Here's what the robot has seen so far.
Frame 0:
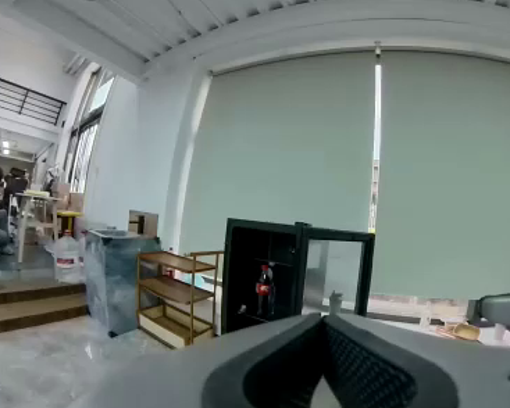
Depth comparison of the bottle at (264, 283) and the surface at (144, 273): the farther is the surface at (144, 273).
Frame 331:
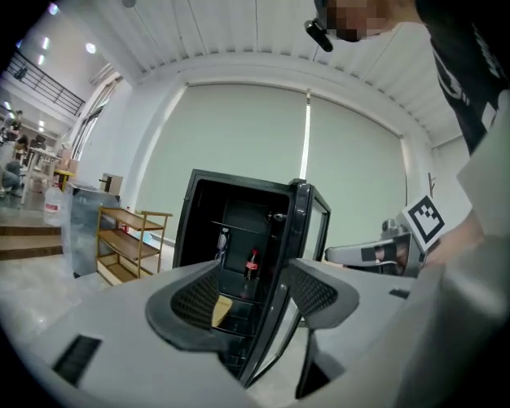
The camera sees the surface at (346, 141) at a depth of 1169 mm.
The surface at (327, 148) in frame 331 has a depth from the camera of 1160 mm.
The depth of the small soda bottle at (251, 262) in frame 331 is 585 mm.
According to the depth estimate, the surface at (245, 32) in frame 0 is 1783 mm from the camera.
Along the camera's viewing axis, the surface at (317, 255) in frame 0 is 767 mm out.
